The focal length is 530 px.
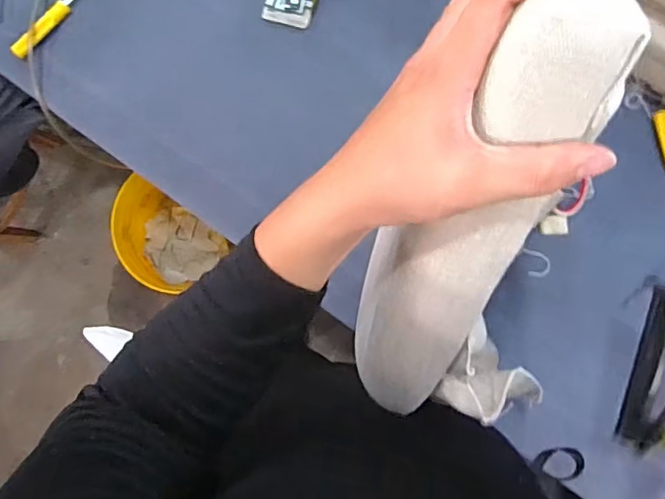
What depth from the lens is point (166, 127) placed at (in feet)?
2.754

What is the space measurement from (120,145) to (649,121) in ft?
2.538

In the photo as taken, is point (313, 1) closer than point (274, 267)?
No

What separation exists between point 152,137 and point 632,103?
2.338 ft

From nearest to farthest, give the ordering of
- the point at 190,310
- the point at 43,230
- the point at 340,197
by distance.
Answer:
the point at 340,197 < the point at 190,310 < the point at 43,230

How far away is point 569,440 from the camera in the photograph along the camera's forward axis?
0.785 metres

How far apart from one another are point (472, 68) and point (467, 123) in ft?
0.089

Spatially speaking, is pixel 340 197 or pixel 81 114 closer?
pixel 340 197

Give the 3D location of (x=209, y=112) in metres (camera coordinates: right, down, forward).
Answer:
(-0.207, -0.230, 0.855)

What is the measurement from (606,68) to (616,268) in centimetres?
60.8

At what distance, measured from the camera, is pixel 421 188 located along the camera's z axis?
0.275 m

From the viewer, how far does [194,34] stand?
0.824m

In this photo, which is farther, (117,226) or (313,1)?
(117,226)

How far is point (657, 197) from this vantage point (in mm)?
786

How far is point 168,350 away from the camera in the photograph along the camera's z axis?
369 mm

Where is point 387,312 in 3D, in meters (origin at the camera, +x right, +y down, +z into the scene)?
(0.037, 0.044, 0.400)

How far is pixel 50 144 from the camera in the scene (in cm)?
150.4

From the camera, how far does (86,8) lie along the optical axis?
78.6cm

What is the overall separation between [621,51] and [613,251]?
1.988 ft

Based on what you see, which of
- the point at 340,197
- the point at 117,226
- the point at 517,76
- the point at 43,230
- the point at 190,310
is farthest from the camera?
the point at 43,230

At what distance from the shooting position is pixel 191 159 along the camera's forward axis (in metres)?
0.857

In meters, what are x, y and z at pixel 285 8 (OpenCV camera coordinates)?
(-0.074, -0.370, 0.781)

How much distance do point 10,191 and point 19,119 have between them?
296 millimetres
